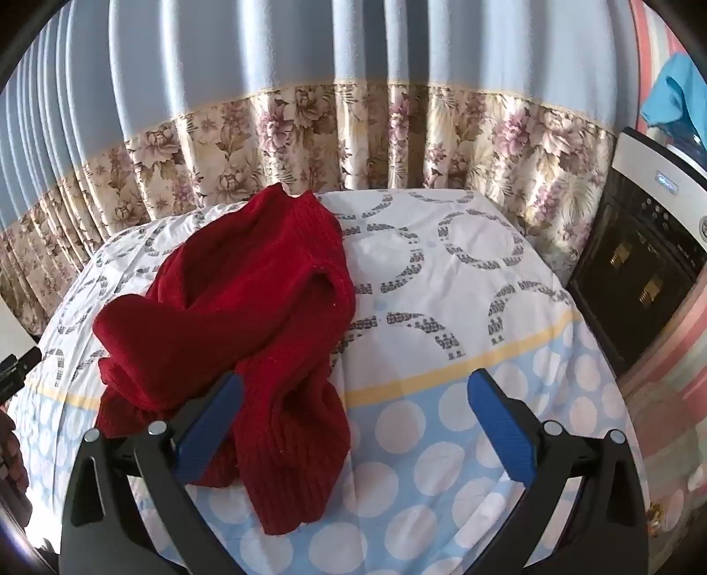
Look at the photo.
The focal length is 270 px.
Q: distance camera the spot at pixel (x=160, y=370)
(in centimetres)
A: Its depth is about 18.5 centimetres.
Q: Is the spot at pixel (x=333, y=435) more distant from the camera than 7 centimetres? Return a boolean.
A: true
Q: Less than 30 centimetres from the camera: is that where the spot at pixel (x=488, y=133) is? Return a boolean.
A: false
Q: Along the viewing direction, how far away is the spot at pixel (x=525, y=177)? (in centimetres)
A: Roughly 52.4 centimetres from the viewpoint.
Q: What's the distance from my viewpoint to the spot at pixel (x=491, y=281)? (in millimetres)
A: Roughly 348 millimetres from the viewpoint.
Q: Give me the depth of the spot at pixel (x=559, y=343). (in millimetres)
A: Roughly 259 millimetres.
